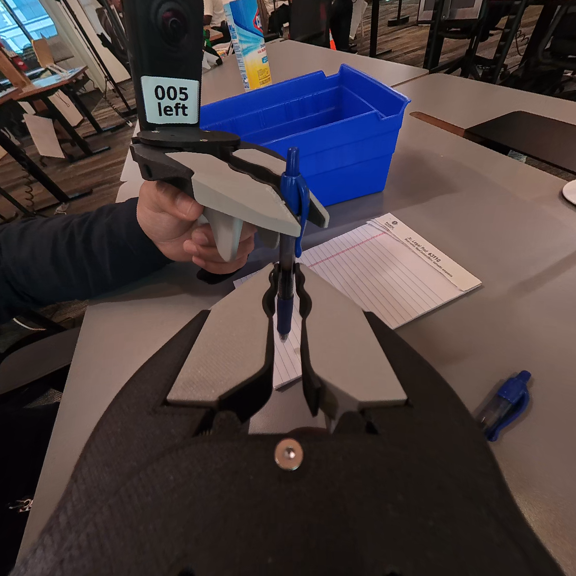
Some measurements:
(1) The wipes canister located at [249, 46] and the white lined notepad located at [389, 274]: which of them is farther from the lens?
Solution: wipes canister
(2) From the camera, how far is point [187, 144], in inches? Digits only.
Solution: 6.4
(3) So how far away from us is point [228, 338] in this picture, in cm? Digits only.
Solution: 8.2
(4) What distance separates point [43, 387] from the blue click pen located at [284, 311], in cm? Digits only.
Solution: 147.6
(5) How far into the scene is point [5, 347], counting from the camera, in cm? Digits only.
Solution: 135.4
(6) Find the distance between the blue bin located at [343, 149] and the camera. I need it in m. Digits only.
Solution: 0.267
